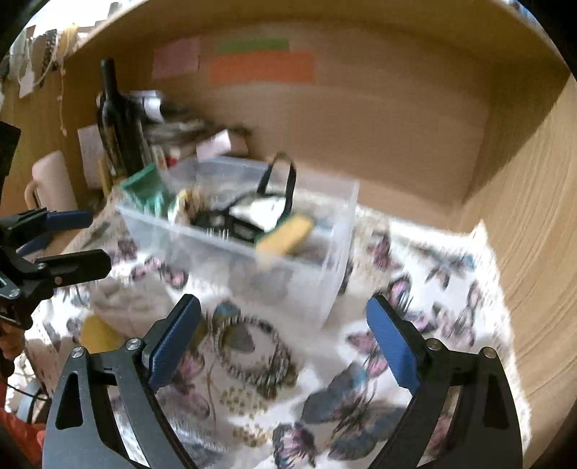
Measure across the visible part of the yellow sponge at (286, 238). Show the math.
Physical size ≈ 3.1 cm
Opposite edges: (277, 226), (294, 249)
Apparent size = √((294 − 277)² + (249 − 226)²) = 29 px
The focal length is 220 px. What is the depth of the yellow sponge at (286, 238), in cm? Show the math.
Distance = focal length × physical size / apparent size = 220 × 3.1 / 29 = 23.5 cm
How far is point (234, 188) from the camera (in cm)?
34.9
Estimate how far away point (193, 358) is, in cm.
15.7
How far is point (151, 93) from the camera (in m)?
0.260
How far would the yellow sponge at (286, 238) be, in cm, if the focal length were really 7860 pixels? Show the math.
Distance = focal length × physical size / apparent size = 7860 × 3.1 / 29 = 840.2 cm
